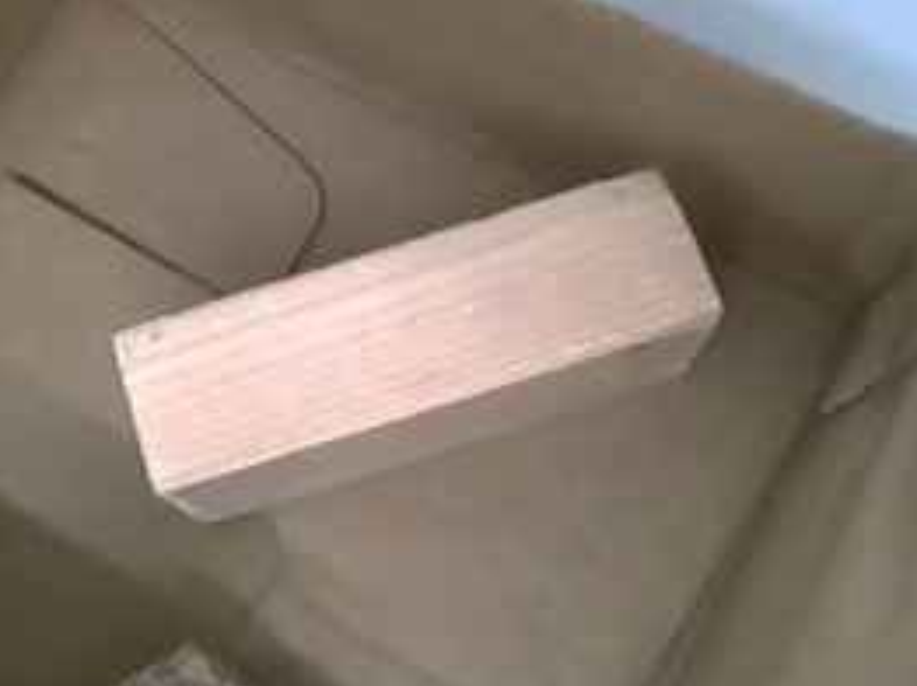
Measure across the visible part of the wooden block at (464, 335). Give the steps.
Real span ≈ 12.3 cm
Edges: (137, 436), (702, 262)
Apparent span = √((702 − 137)² + (436 − 262)²) = 591 px
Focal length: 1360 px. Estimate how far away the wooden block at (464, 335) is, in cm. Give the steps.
Distance from the camera = focal length × real span / apparent span = 1360 × 12.3 / 591 = 28.3 cm
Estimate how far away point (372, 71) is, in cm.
36.1
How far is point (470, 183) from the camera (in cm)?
36.2
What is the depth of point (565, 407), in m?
0.33
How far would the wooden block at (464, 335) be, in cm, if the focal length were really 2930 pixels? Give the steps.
Distance from the camera = focal length × real span / apparent span = 2930 × 12.3 / 591 = 61.0 cm
